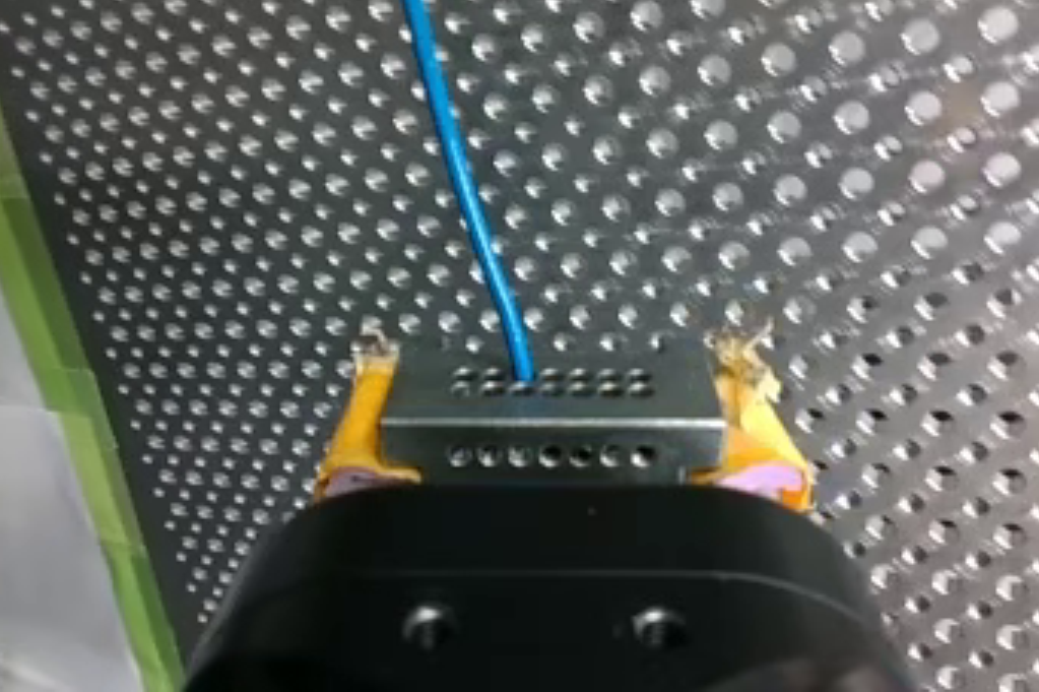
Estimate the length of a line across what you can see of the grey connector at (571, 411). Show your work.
Physical span ≈ 4.2 cm
Edge pixels: (382, 411), (720, 411)
Span in the image = 720 − 382 = 338 px
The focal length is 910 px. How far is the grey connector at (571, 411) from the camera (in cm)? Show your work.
Depth = focal length × physical span ÷ span in the image = 910 × 4.2 ÷ 338 = 11.3 cm
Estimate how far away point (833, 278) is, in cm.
29.7
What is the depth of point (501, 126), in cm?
32.9
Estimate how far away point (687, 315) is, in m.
0.324
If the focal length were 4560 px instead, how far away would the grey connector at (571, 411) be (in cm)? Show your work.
Depth = focal length × physical span ÷ span in the image = 4560 × 4.2 ÷ 338 = 56.7 cm
